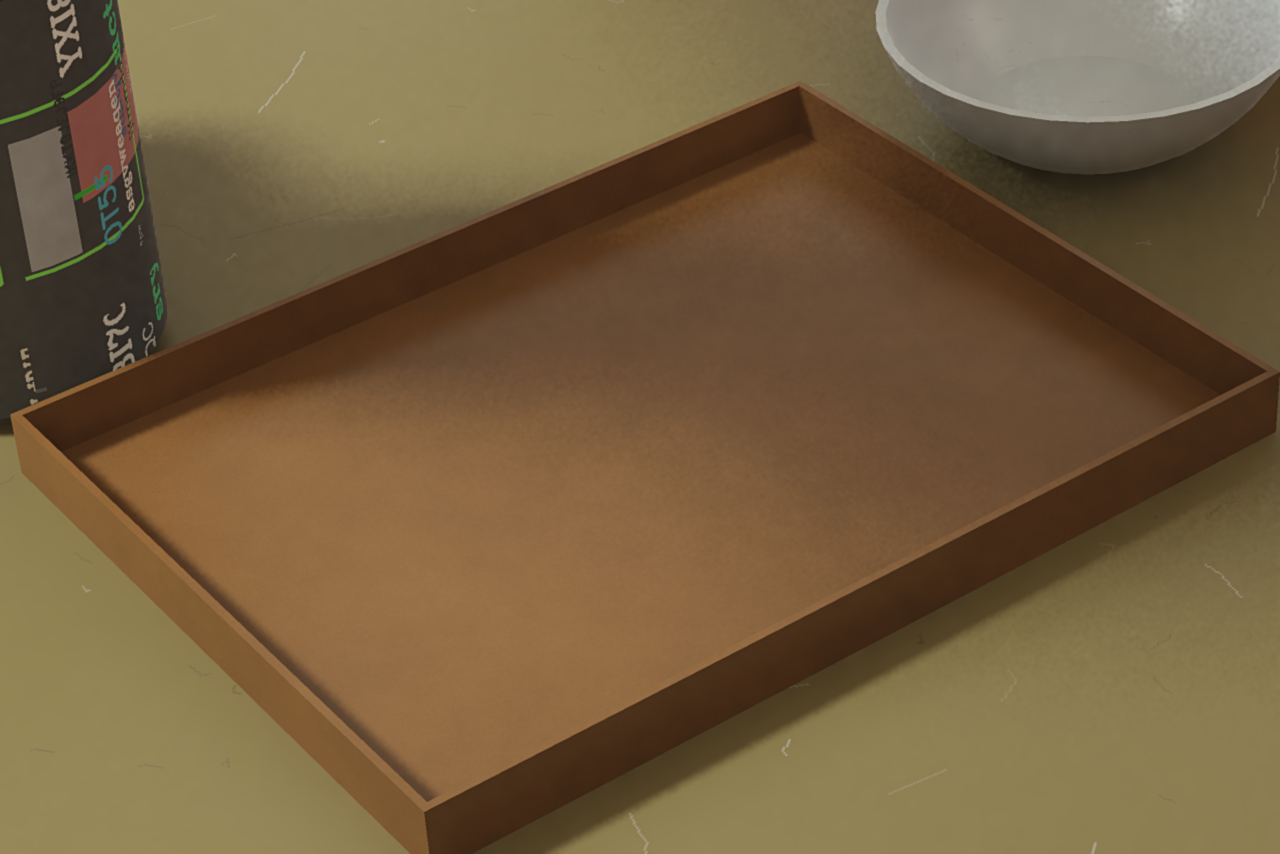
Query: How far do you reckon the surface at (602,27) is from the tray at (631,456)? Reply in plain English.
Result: Estimated: 23.8 cm.
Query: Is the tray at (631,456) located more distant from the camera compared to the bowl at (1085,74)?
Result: no
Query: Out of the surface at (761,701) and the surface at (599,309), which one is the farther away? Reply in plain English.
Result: The surface at (599,309), it's more distant.
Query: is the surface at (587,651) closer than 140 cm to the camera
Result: yes
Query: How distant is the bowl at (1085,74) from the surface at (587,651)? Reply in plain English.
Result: roughly 30.5 cm
